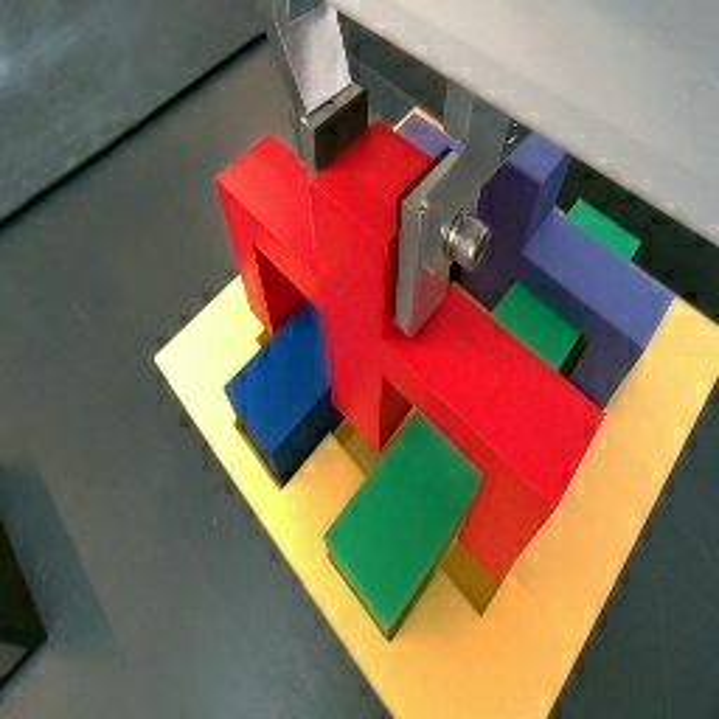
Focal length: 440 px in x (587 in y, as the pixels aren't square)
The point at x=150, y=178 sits 39.0 cm from the camera.
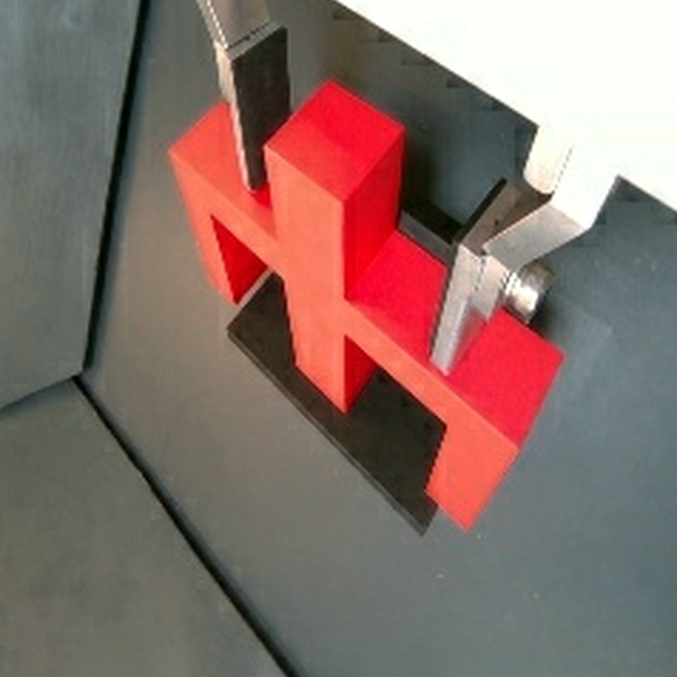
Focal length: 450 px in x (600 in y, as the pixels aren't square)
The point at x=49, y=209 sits 29.9 cm from the camera.
